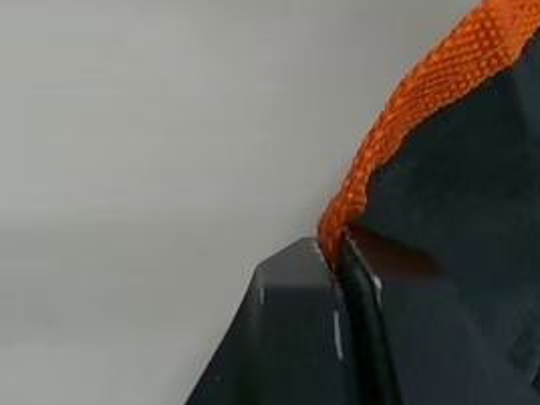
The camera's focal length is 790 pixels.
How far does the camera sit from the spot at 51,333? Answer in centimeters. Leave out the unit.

10.1

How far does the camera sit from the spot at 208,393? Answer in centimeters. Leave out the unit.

7.5

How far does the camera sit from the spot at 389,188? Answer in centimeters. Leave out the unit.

10.9

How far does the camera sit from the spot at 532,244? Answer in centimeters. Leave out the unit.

11.5

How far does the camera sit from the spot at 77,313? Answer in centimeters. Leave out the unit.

10.3

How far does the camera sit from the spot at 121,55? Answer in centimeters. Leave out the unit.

12.2

